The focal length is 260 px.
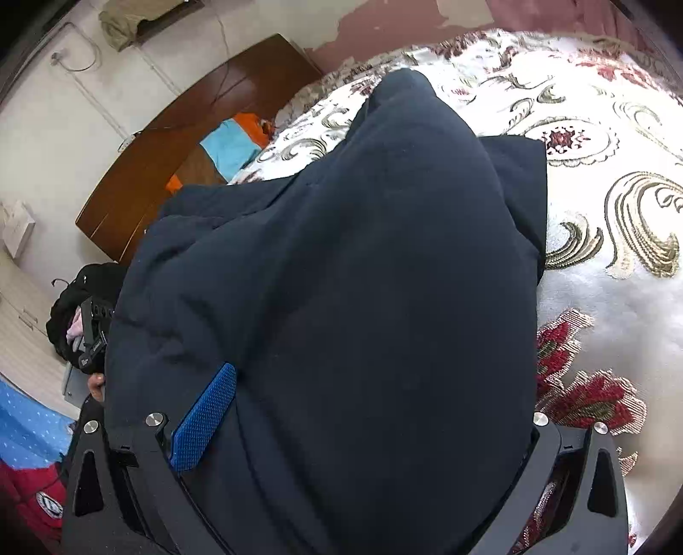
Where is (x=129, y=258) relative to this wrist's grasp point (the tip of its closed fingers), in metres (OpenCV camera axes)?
(-0.958, -0.170, 0.737)

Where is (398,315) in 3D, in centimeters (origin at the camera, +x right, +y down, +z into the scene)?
(1.7, 0.9, 8.3)

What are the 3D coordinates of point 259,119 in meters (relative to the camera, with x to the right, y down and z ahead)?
(-0.382, -0.750, 0.945)

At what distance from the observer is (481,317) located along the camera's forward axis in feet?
0.233

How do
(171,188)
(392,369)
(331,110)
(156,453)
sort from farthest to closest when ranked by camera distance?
1. (171,188)
2. (331,110)
3. (392,369)
4. (156,453)

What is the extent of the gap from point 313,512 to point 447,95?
16.85 inches

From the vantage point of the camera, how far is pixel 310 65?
1.077 metres

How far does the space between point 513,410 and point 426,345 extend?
0.036 metres

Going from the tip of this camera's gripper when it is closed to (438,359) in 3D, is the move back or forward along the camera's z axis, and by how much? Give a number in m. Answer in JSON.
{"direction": "back", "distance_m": 0.056}

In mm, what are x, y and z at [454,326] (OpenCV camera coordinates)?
(33, 11, 73)

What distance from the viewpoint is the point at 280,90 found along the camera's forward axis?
104.1 centimetres

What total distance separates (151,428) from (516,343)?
0.393 feet

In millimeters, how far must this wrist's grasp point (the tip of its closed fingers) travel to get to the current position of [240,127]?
1160

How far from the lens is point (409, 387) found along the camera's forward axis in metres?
0.075

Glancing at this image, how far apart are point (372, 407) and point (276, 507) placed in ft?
0.189

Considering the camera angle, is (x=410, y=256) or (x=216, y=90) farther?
(x=216, y=90)

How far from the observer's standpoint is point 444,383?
70 mm

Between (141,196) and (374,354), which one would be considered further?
(141,196)

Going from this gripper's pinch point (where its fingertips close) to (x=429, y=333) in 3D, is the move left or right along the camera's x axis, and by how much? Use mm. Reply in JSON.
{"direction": "right", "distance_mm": 25}

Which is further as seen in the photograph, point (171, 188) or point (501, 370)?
point (171, 188)

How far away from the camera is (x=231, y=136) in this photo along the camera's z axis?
0.895 metres

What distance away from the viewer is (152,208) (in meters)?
0.883

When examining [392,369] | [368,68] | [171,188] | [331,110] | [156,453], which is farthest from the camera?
[171,188]

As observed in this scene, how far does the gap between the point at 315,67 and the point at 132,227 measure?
4.236 feet

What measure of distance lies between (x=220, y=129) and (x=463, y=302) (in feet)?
4.048

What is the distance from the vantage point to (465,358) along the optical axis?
0.228ft

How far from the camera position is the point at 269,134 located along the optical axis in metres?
0.929
